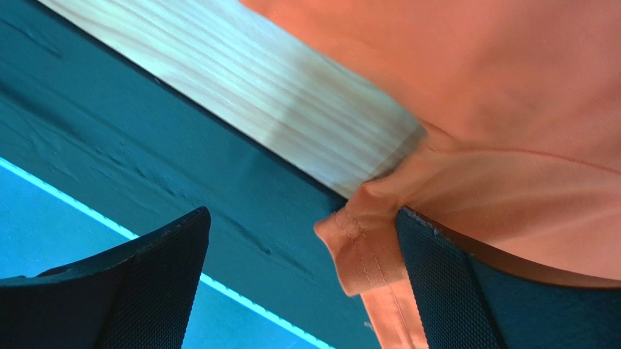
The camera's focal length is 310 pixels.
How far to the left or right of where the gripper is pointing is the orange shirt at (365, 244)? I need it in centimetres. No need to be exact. right 3cm
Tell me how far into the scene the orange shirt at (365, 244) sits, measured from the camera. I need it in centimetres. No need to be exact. around 15cm
